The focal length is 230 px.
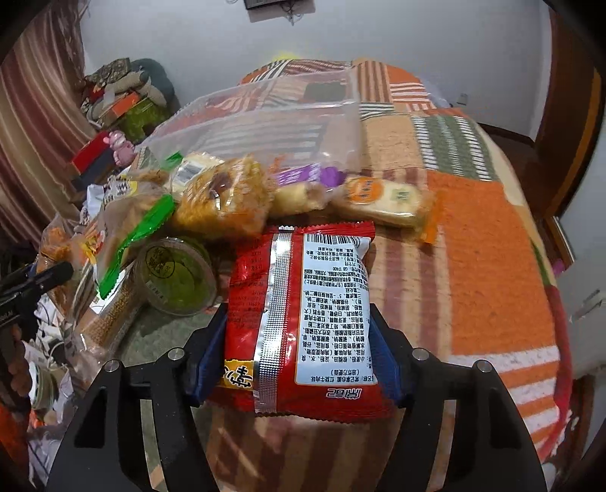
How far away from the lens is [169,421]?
4.3cm

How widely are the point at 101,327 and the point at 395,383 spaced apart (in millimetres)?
189

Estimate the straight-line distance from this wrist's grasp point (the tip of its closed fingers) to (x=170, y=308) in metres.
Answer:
0.087

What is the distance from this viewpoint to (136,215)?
11.1 centimetres

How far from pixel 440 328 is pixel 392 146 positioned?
0.658 feet

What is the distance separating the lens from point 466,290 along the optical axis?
12.6 cm

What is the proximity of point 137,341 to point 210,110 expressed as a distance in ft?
1.079

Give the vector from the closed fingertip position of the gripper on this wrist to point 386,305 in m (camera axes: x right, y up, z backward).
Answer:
(0.054, 0.004, -0.003)

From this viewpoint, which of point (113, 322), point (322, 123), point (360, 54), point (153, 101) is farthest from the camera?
point (153, 101)

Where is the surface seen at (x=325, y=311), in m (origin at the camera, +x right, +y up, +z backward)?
(0.013, -0.026, -0.098)

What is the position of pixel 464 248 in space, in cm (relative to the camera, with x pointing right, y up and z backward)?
(12.8, 0.2, -14.5)

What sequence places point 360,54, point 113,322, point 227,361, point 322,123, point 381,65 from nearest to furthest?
point 227,361 < point 113,322 < point 322,123 < point 381,65 < point 360,54

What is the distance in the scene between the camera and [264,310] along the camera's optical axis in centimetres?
9.8

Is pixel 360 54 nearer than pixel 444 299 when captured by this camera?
No

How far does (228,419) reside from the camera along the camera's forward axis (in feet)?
0.346

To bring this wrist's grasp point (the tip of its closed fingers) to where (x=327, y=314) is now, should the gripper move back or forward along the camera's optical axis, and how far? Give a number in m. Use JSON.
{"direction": "back", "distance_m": 0.032}

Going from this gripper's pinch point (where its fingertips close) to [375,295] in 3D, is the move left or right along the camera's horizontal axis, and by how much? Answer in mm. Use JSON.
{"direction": "right", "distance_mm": 48}

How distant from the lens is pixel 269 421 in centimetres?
10.3

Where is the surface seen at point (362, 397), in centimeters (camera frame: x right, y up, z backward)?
(2.7, -5.9, -7.9)

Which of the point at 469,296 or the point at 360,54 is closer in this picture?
the point at 469,296

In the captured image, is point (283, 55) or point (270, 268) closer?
point (270, 268)

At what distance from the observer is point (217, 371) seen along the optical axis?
80 mm

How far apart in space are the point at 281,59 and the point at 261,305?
1626 mm

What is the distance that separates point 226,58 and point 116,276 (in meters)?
1.692

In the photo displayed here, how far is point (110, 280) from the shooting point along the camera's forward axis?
0.349 ft

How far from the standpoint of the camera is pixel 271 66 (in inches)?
22.99

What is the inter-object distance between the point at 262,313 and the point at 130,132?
1.731 metres
